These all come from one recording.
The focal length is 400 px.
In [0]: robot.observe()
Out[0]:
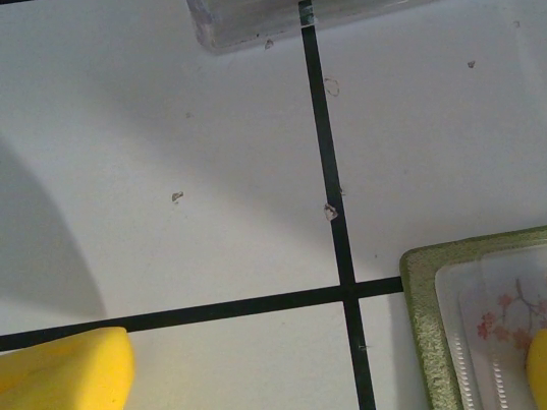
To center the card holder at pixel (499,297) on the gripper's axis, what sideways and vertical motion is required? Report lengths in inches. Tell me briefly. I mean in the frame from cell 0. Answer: The offset is 1.7 inches to the right and 0.3 inches up.
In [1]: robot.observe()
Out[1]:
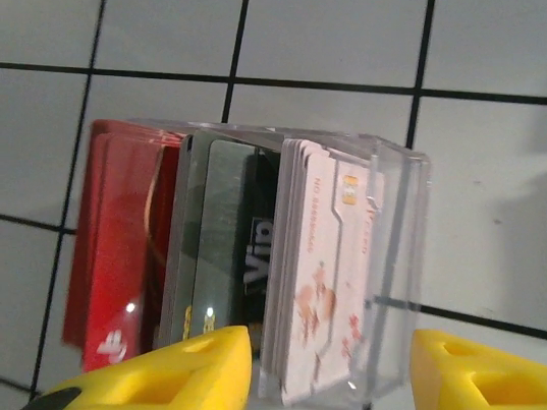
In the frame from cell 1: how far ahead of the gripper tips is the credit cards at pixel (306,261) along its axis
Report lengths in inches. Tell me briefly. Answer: It's 2.0 inches.
